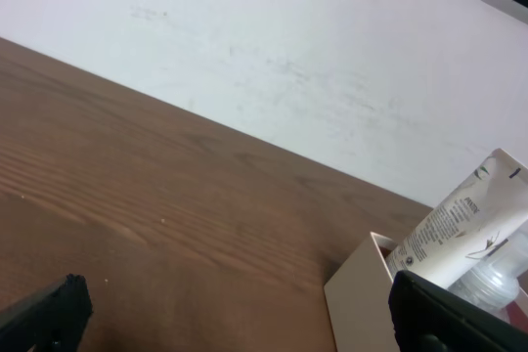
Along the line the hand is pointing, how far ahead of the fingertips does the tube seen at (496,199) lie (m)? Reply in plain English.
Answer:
Counting only the direction the gripper points, the tube seen at (496,199) is ahead of the jaw tips by 0.124 m.
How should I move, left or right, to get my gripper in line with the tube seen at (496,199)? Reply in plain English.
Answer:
To grasp the tube seen at (496,199), the jaws have to slide right.
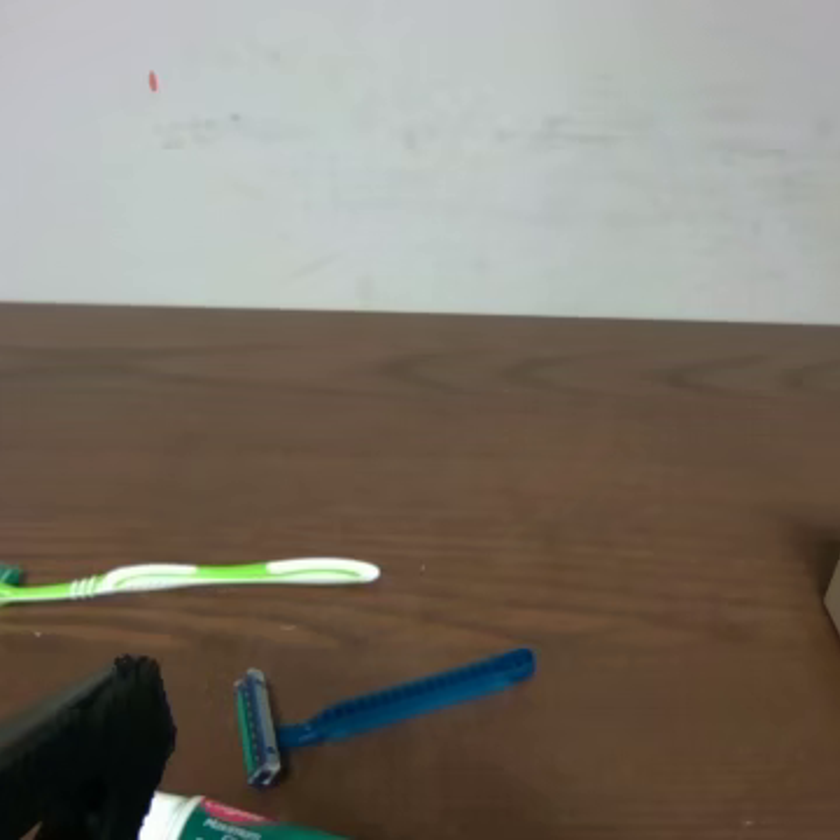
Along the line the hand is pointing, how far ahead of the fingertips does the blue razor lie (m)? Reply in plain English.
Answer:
Counting only the direction the gripper points, the blue razor is ahead of the jaw tips by 0.153 m.
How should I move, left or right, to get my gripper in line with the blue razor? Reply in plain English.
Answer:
To grasp the blue razor, the jaws have to slide left.
